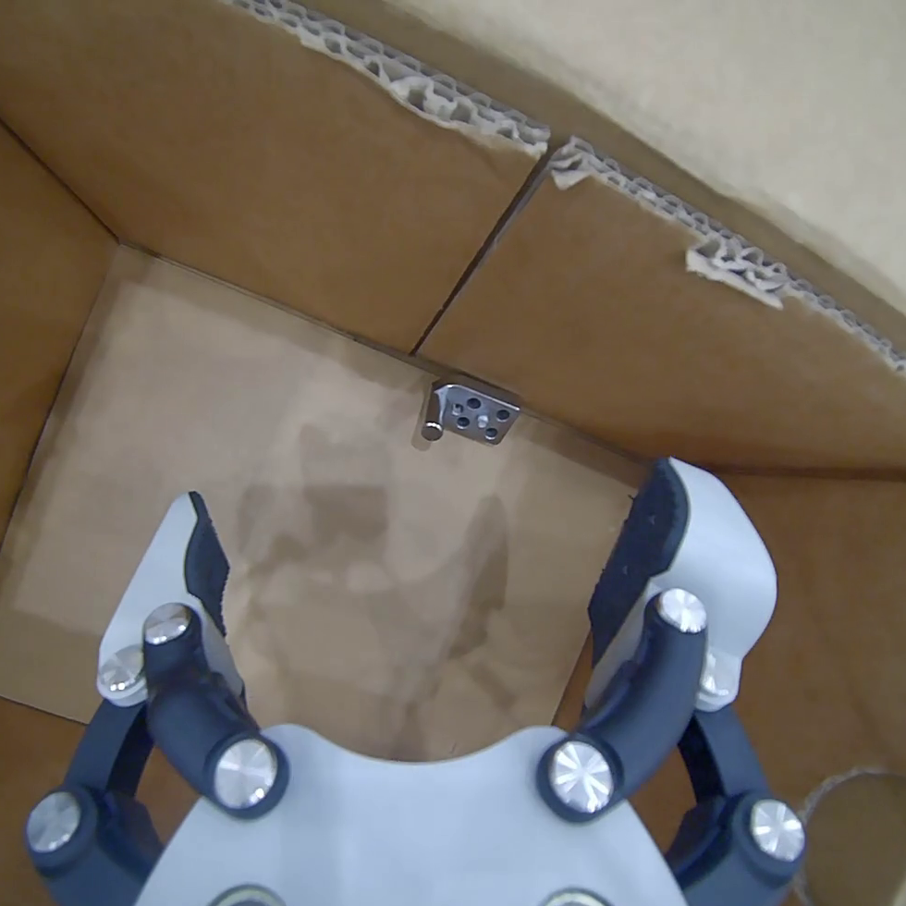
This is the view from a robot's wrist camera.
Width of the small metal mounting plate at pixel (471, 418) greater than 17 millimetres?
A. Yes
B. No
A.
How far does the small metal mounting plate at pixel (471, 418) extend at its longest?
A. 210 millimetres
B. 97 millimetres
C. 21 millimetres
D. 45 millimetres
D.
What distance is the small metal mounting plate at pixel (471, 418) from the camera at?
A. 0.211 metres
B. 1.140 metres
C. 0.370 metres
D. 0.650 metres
A.
